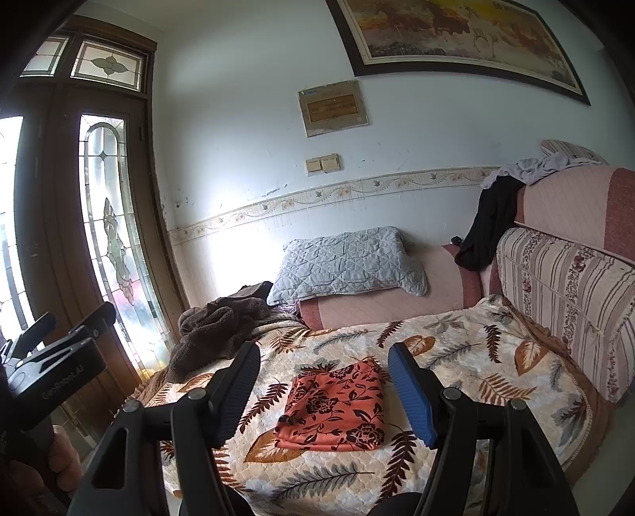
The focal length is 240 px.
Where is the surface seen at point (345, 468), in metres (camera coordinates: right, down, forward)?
(0.046, 0.382, 0.384)

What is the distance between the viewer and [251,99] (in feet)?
3.515

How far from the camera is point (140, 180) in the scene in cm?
109.4

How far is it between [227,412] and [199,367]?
907 millimetres

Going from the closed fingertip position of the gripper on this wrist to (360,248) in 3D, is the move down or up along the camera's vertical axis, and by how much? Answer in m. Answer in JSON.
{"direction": "up", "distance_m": 0.171}

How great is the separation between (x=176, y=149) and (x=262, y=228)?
2.779 feet

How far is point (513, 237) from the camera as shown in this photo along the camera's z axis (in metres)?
0.702

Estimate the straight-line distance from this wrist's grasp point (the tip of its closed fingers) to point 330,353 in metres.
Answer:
0.734

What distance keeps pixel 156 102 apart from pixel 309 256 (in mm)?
1629

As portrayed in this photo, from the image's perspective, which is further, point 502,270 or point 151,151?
point 151,151

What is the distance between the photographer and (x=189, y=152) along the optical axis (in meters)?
1.223

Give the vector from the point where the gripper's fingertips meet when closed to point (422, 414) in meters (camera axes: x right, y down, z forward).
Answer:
(0.037, 0.015, -0.052)

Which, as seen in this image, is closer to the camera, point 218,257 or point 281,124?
point 281,124

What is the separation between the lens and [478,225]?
90.5cm

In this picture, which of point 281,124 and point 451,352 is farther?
point 281,124

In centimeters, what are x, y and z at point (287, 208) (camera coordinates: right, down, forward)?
(-18.7, -38.1, 125.0)

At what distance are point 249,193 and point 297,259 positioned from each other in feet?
1.700

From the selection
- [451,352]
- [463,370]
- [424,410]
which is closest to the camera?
[424,410]

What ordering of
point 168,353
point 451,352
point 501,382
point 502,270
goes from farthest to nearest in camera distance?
point 168,353 > point 502,270 > point 451,352 > point 501,382

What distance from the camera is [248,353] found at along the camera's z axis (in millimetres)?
110

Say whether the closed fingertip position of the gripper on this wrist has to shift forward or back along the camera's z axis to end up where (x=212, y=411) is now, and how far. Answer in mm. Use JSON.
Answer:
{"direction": "back", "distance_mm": 54}

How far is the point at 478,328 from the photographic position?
2.402 ft

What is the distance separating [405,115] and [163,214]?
1535mm

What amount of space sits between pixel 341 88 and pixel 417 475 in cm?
153.7

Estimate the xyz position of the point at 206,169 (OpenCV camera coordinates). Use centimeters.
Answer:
(-70.4, -66.9, 125.1)

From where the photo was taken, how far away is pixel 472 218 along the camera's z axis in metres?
1.085

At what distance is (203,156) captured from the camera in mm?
1222
